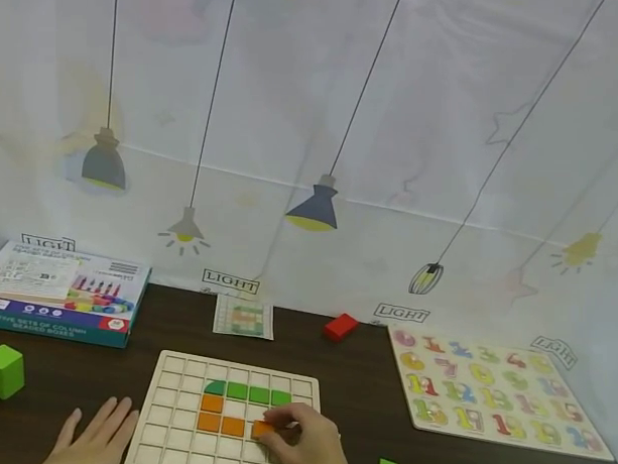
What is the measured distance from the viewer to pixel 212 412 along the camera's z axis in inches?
23.19

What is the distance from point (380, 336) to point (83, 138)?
560mm

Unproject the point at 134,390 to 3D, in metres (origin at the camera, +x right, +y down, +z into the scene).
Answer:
(-0.219, 0.220, 0.589)

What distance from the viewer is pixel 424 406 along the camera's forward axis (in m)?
0.699

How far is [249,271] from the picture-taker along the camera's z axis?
783mm

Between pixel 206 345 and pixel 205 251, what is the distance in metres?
0.162

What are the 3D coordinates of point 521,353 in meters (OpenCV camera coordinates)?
(0.366, 0.236, 0.882)

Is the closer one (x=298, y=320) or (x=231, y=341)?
(x=231, y=341)

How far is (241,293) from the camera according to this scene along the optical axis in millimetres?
813

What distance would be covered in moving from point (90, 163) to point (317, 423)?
48.5cm

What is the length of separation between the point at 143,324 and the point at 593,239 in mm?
665

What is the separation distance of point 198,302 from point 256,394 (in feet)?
0.717

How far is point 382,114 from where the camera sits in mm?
628

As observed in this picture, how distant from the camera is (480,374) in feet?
2.610

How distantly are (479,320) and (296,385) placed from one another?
358 mm

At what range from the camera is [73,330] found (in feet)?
2.084

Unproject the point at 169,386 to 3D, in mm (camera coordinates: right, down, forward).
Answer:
(-179, 221, 611)

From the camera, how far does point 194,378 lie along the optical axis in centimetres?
63.3

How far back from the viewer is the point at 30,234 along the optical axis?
29.65 inches
